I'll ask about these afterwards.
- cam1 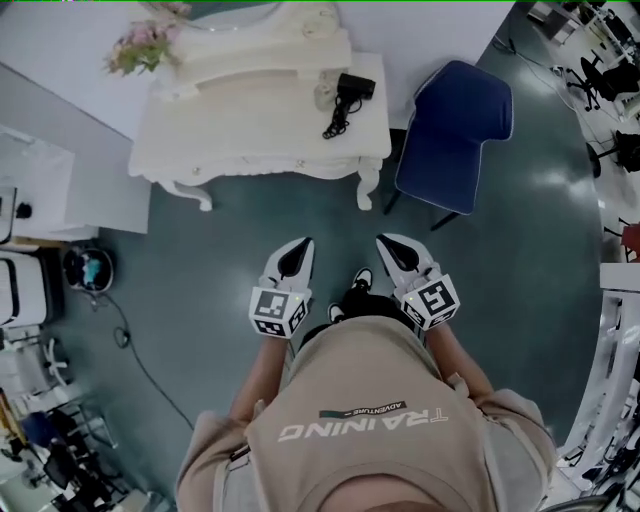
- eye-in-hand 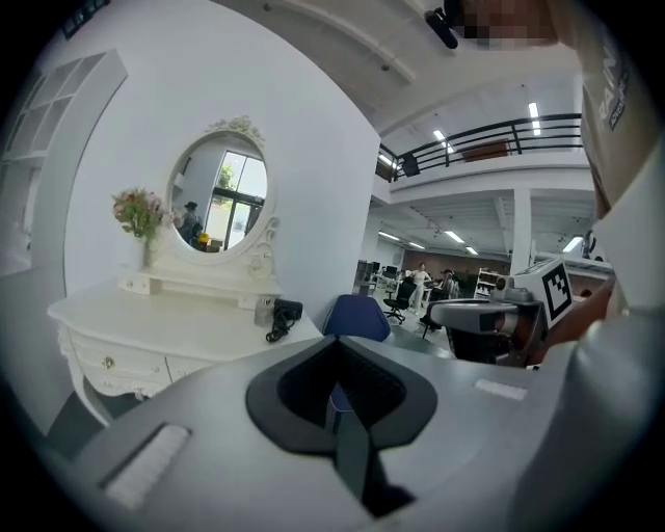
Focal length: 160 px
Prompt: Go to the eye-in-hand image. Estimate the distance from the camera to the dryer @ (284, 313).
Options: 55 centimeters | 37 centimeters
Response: 55 centimeters

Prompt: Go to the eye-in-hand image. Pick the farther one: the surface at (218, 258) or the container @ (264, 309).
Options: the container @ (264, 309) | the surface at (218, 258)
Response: the surface at (218, 258)

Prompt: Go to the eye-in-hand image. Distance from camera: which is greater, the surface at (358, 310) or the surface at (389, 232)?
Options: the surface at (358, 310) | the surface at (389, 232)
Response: the surface at (389, 232)

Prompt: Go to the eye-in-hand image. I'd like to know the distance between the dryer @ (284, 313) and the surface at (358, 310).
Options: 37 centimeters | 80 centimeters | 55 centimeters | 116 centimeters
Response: 55 centimeters

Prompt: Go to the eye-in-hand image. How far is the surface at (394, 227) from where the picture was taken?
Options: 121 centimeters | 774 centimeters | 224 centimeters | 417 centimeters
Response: 417 centimeters

